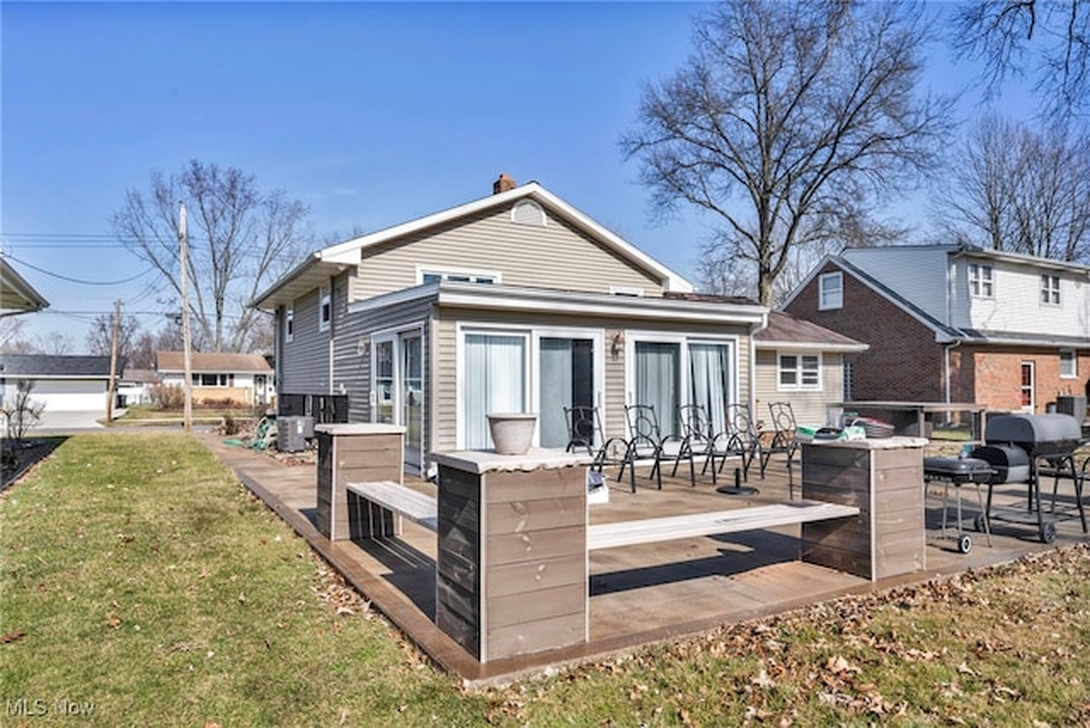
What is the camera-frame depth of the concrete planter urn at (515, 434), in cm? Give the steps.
Opposite edges: (487, 420), (537, 420)
True size across the view ≈ 25.5 cm
Apparent size = 537 - 487 = 50 px
Focal length ≈ 680 px
Distance = focal length · true size / apparent size = 680 · 25.5 / 50 = 346.8 cm
